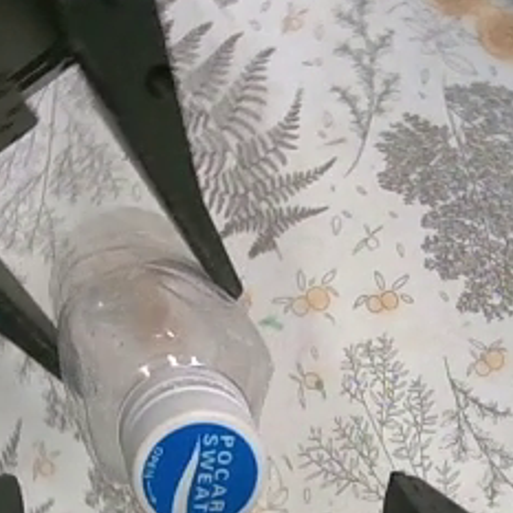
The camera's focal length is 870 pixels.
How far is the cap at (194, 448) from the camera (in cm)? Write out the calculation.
Actual size ≈ 2.8 cm
Opposite edges: (128, 465), (257, 433)
Size in the image = √((257 − 128)² + (465 − 433)²) = 133 px
Depth = focal length × actual size / size in the image = 870 × 2.8 / 133 = 18.3 cm
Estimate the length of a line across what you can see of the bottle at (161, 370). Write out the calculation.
Actual size ≈ 5.1 cm
Opposite edges: (77, 401), (259, 335)
Size in the image = √((259 − 77)² + (401 − 335)²) = 194 px
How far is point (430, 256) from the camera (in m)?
0.45
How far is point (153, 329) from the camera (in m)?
0.22
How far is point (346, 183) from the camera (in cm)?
45.6
